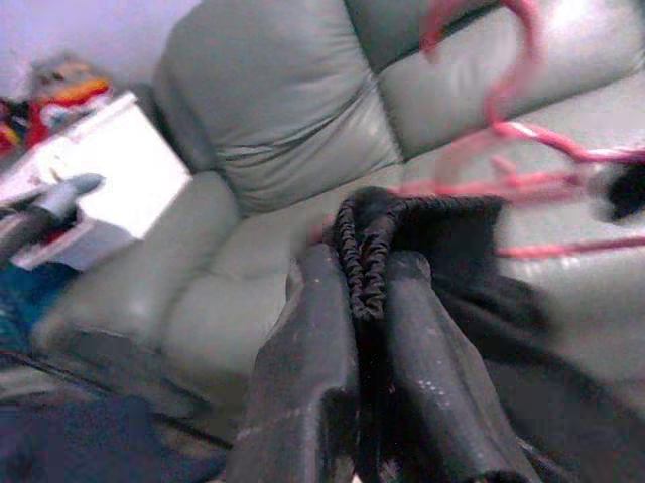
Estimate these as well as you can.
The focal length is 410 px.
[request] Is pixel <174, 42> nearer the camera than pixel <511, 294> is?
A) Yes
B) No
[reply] B
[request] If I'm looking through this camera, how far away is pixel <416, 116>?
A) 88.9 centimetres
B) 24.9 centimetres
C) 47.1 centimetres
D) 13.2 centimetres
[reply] A
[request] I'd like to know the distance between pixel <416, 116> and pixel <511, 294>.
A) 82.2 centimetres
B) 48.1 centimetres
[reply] A
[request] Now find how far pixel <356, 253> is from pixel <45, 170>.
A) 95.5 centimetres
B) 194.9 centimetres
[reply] A
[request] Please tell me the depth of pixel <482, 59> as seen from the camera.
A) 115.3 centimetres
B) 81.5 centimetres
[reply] B
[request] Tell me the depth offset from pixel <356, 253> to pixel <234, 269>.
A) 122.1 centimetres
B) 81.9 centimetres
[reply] B
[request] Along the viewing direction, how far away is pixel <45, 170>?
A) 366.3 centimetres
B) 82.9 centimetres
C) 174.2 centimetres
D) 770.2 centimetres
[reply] B
